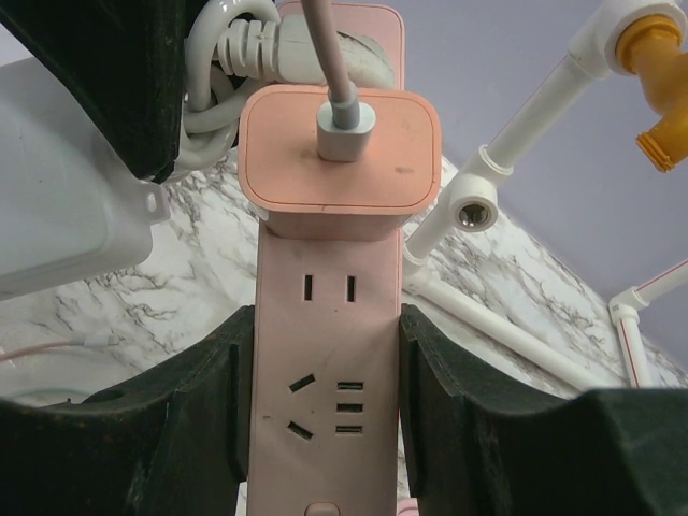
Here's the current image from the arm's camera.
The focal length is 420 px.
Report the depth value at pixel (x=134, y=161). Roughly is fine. The distance between the lens and pixel (x=134, y=161) is 12 centimeters.
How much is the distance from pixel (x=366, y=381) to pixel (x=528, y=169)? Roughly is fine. The Euclidean distance from pixel (x=366, y=381) to pixel (x=528, y=169) measures 60 centimeters.
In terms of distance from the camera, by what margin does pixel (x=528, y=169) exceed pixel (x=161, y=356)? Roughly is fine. Relative to pixel (x=161, y=356), pixel (x=528, y=169) is further back by 32 centimeters.
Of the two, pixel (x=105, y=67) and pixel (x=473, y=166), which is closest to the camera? Checking pixel (x=105, y=67) against pixel (x=473, y=166), the one with less depth is pixel (x=105, y=67).
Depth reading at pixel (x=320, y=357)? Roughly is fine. Pixel (x=320, y=357) sits 12 centimeters from the camera.
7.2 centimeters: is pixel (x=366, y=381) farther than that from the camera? yes
